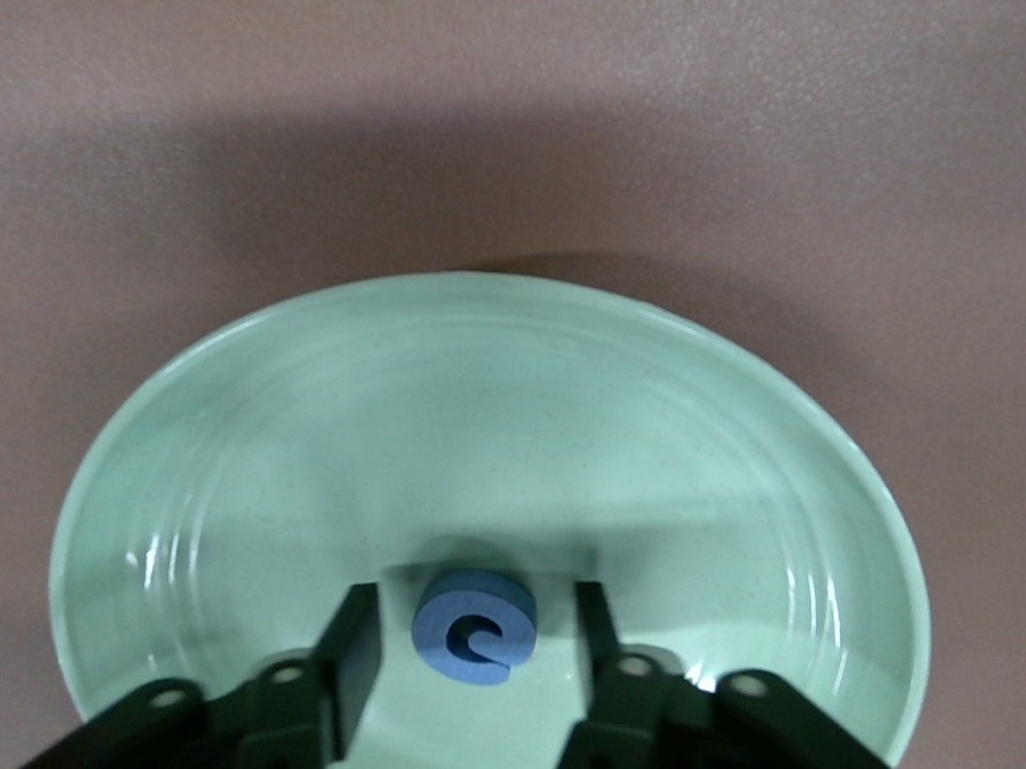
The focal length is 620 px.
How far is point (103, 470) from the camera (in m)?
0.130
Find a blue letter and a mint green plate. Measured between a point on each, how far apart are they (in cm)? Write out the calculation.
Blue letter: at (475, 627), depth ~ 15.5 cm
Mint green plate: at (481, 401), depth ~ 13.6 cm
Offset across the image ~ 5.7 cm
Depth offset = 15.5 - 13.6 = 1.9 cm
Distance = sqrt(offset across the image**2 + depth offset**2) = sqrt(5.7**2 + 1.9**2) = 6.0 cm
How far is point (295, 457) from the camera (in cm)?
14.3
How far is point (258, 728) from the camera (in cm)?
9.5
